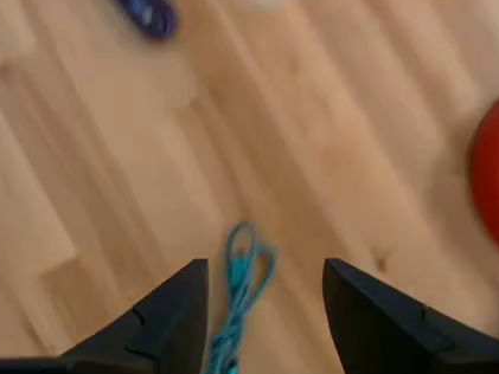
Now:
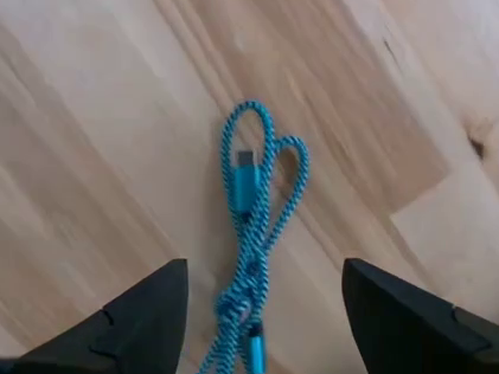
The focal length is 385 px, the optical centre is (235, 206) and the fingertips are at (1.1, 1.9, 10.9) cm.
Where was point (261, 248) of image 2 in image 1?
[243, 309]
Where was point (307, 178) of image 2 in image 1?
[275, 270]
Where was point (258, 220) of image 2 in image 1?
[242, 292]
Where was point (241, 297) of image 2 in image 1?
[226, 338]
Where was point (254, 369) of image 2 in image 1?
out of view
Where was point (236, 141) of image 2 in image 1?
[236, 242]
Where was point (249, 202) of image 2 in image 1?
[239, 281]
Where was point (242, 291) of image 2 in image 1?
[228, 335]
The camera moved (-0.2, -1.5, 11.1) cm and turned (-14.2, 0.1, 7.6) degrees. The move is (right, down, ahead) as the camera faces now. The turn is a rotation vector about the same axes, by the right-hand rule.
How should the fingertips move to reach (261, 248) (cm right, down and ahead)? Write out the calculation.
Match in image 1: (243, 309)
Lens distortion: small
Corrected for the turn = (243, 309) rotated by (14.2, -0.1, -7.6) degrees = (249, 210)
Shift in y = 210 − 248 = -38 px
Pixels from centre = 210 − 206 = 4 px
Depth = (focal length × move down − pixels from centre × move ahead) ÷ shift = (385 × (-1.5) − 4 × 11.1) ÷ (-38) = (-577.5 − 44.4) ÷ (-38) = -621.9 ÷ (-38) = 16.4 cm
Right of the camera = (x − centre x) × depth ÷ focal length = (261 − 235) × 16.4 ÷ 385 = 1.1 cm
Down from the camera = (y − centre y) × depth ÷ focal length = (248 − 206) × 16.4 ÷ 385 = 1.8 cm
From the fingertips = (right, down, depth) − fingertips = (1.1, 1.8, 16.4) − (1.1, 1.9, 10.9) = (0.0, -0.1, 5.5) cm
Between the fingers? no
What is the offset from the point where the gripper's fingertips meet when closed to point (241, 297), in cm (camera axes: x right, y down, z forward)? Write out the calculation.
Match in image 1: (226, 338)
Lens distortion: small
Corrected for the turn = (226, 338) rotated by (14.2, -0.1, -7.6) degrees = (236, 238)
Shift in y = 238 − 297 = -59 px
Pixels from centre = 238 − 206 = 32 px
Depth = (focal length × move down − pixels from centre × move ahead) ÷ shift = (385 × (-1.5) − 32 × 11.1) ÷ (-59) = (-577.5 − 355.2) ÷ (-59) = -932.7 ÷ (-59) = 15.8 cm
Right of the camera = (x − centre x) × depth ÷ focal length = (241 − 235) × 15.8 ÷ 385 = 0.2 cm
Down from the camera = (y − centre y) × depth ÷ focal length = (297 − 206) × 15.8 ÷ 385 = 3.7 cm
From the fingertips = (right, down, depth) − fingertips = (0.2, 3.7, 15.8) − (1.1, 1.9, 10.9) = (-0.9, 1.8, 4.9) cm
Between the fingers? no
